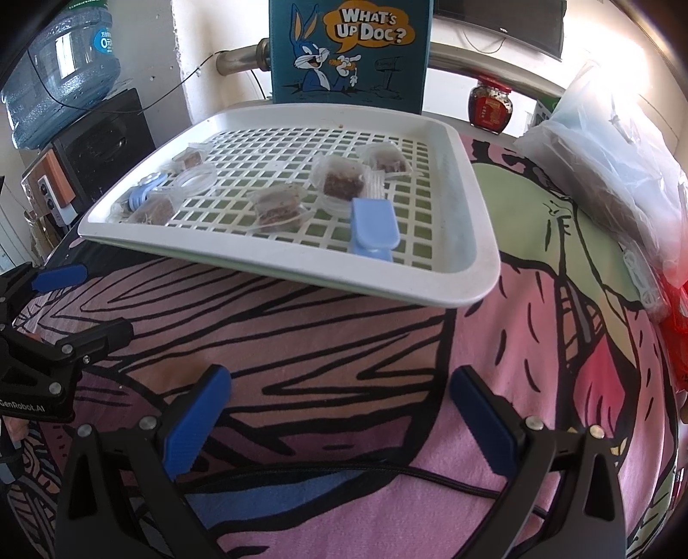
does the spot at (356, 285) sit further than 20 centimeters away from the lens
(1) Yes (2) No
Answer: (2)
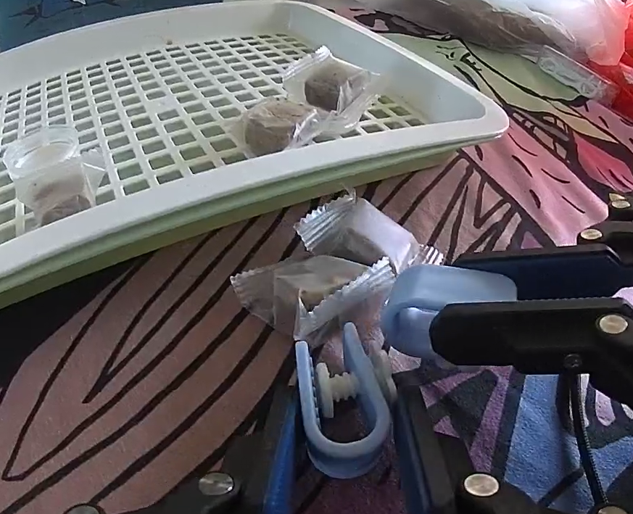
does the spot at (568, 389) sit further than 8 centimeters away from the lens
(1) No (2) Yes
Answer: (2)
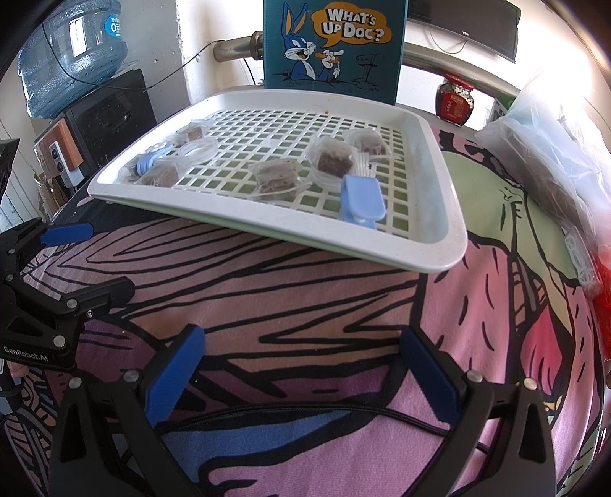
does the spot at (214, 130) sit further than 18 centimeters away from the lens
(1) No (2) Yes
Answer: (2)
